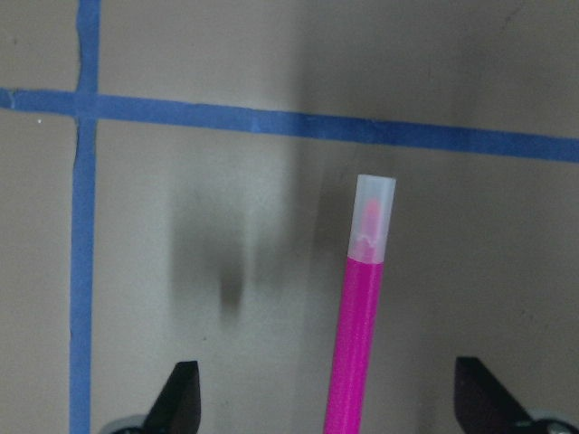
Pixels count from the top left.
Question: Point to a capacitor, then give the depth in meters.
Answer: Capacitor not found

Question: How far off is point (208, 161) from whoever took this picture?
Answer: ~0.182 m

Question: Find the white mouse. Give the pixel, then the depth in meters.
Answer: No white mouse in view

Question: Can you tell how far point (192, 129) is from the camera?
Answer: ~0.179 m

